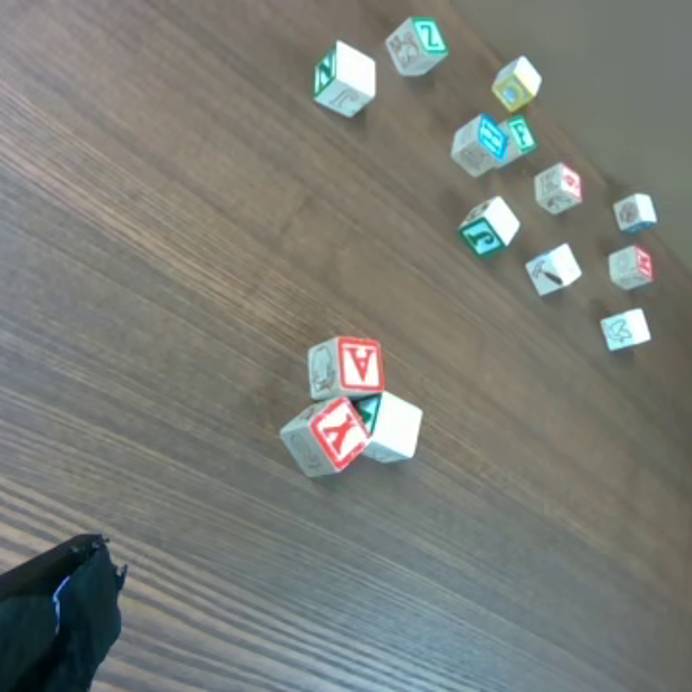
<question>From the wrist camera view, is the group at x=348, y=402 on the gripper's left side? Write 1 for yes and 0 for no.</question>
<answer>1</answer>
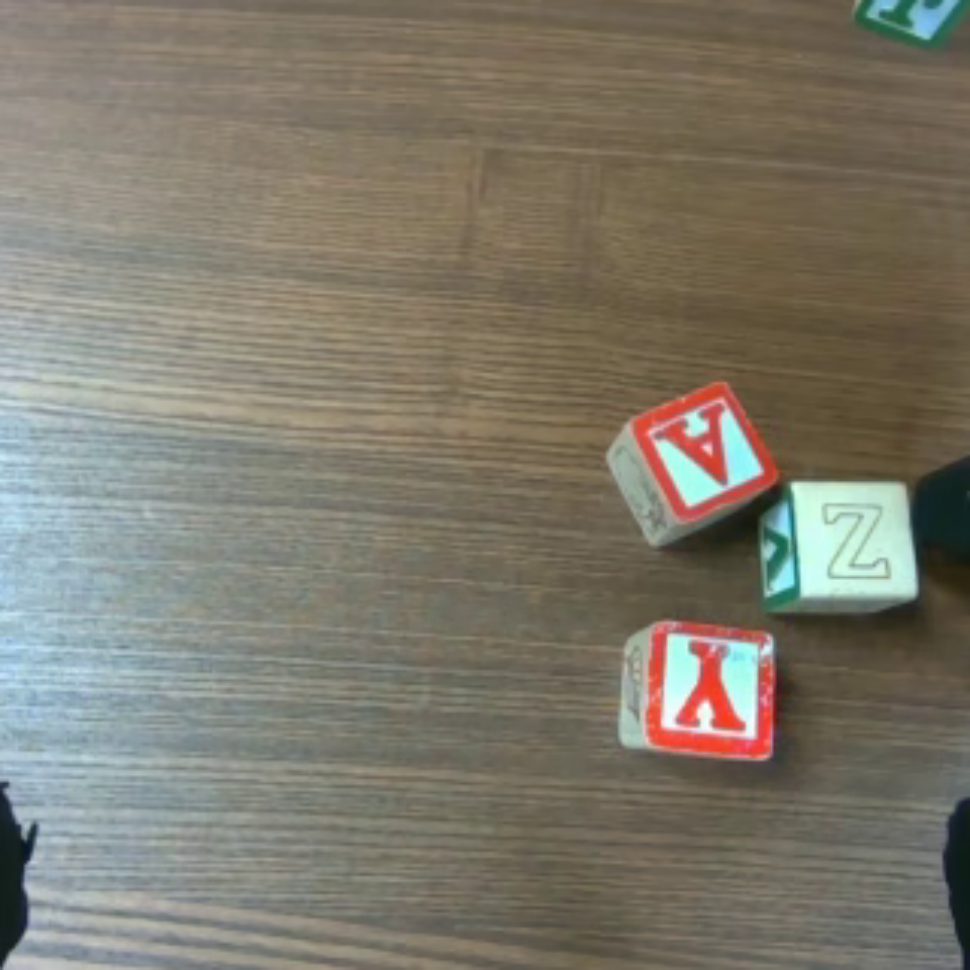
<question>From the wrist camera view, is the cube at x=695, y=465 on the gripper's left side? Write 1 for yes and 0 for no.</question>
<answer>0</answer>
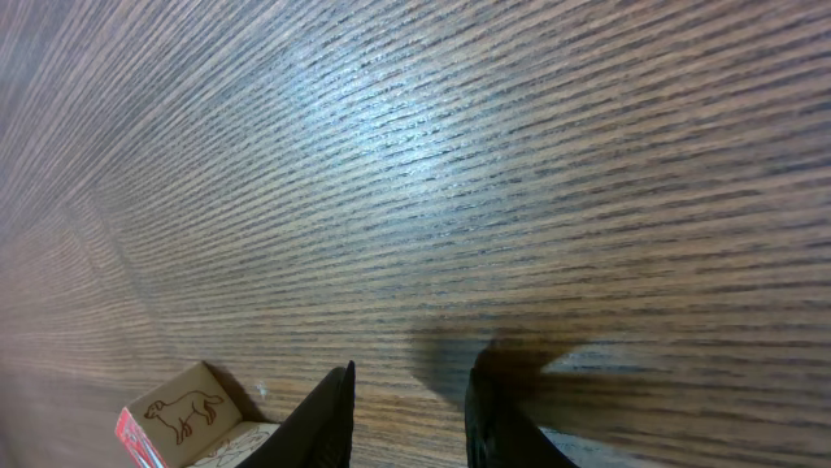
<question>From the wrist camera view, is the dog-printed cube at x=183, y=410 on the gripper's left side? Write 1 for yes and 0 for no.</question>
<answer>1</answer>
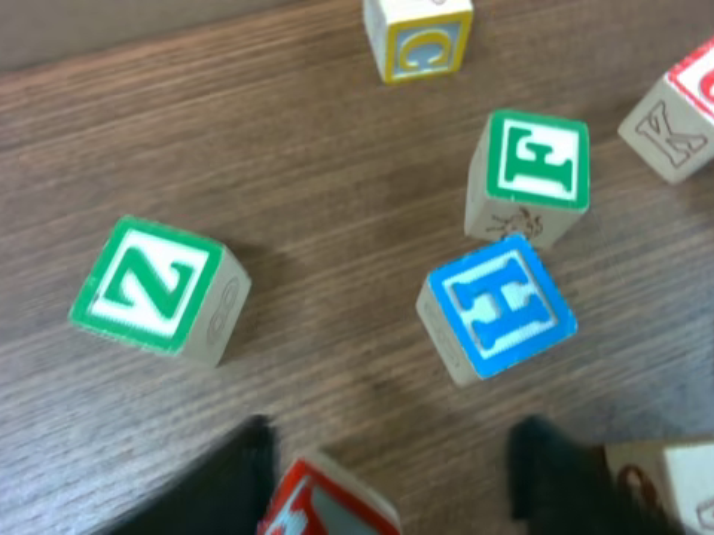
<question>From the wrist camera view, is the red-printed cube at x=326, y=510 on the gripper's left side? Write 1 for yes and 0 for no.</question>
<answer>1</answer>
